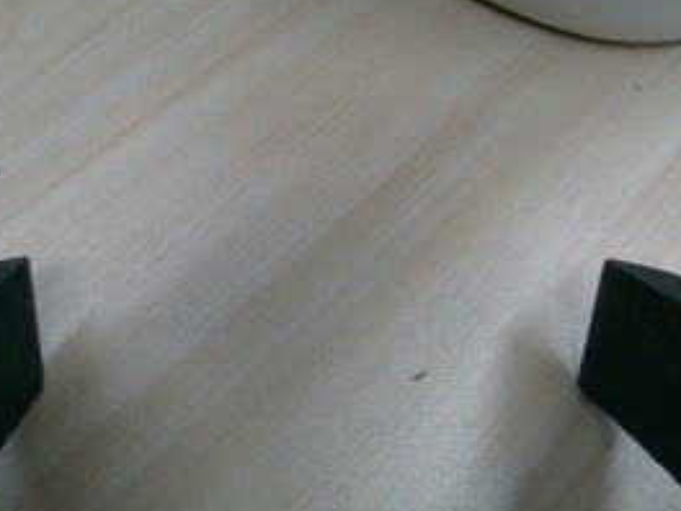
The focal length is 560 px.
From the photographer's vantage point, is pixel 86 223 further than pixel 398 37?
No

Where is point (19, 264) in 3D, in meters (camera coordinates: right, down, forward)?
(-0.044, 0.001, 0.072)

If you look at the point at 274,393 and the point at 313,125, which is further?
the point at 313,125

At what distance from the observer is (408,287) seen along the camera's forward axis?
4.27 inches

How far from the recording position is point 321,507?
9.0 centimetres

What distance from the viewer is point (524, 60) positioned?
0.450ft

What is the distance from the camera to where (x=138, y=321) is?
98 mm

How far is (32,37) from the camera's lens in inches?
4.87

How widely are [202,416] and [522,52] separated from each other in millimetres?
110

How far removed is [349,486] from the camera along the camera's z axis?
0.092 meters

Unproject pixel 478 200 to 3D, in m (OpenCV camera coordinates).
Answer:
(0.027, -0.011, 0.119)

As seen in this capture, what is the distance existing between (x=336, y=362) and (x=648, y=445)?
46mm

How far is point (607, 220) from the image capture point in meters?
0.120

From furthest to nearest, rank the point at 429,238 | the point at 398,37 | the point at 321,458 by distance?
the point at 398,37 > the point at 429,238 > the point at 321,458

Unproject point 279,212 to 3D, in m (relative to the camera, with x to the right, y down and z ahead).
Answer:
(-0.012, -0.009, 0.112)

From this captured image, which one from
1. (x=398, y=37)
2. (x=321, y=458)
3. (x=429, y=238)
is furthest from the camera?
(x=398, y=37)

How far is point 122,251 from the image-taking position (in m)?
0.104

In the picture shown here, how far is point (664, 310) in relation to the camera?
0.080 meters

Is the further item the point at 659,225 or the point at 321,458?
the point at 659,225

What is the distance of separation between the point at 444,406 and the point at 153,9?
0.368 ft

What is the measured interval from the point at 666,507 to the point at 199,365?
79 mm

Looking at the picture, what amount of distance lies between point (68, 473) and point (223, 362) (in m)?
0.031
